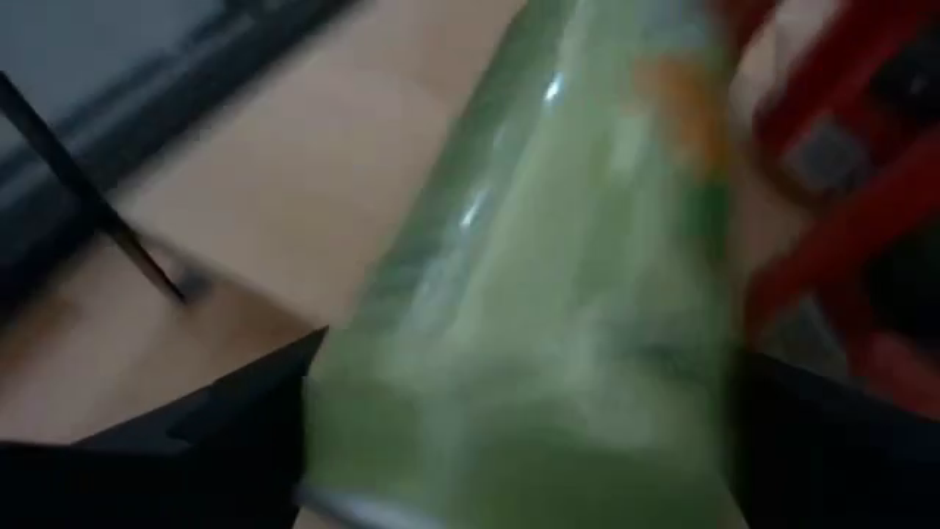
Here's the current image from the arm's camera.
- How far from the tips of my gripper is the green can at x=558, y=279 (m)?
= 0.034
